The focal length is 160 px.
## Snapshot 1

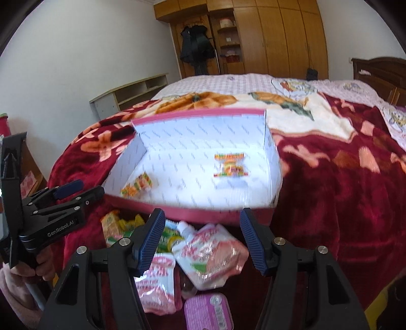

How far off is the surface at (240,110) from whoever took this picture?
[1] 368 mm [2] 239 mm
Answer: [2] 239 mm
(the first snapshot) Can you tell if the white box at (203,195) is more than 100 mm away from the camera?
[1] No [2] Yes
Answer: [2] Yes
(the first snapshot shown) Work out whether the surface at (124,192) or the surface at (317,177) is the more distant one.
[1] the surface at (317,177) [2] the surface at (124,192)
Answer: [2] the surface at (124,192)
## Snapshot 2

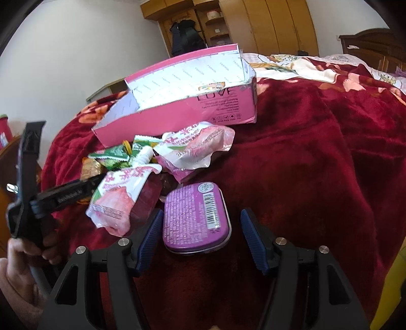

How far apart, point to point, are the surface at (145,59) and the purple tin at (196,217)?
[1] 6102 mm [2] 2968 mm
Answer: [2] 2968 mm
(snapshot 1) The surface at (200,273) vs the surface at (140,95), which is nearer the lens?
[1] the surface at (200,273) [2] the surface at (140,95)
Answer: [1] the surface at (200,273)
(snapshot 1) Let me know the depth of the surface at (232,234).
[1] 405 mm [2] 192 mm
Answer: [2] 192 mm
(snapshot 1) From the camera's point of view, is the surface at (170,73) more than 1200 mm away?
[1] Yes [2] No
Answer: [1] Yes
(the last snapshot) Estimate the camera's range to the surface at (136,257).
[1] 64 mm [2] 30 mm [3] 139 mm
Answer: [1] 64 mm
